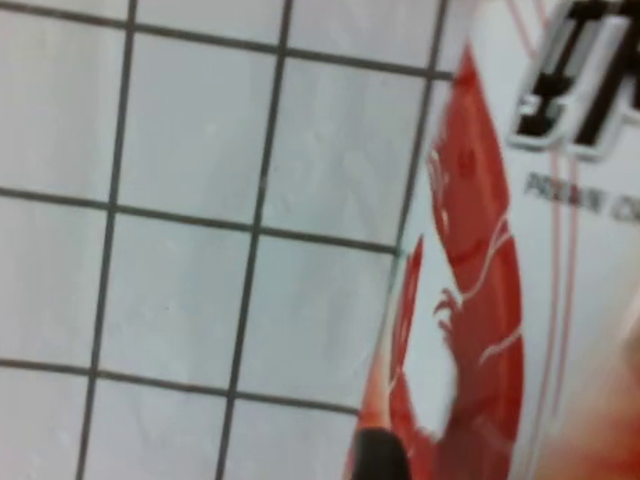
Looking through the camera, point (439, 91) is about 0.232 m away.
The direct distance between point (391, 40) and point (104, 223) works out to 0.094 m.
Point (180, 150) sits 0.233 m from the camera.
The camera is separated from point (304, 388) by 0.246 m.
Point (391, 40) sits 0.229 m from the camera.
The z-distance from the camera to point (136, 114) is 0.231 m.
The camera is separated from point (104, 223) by 0.236 m.
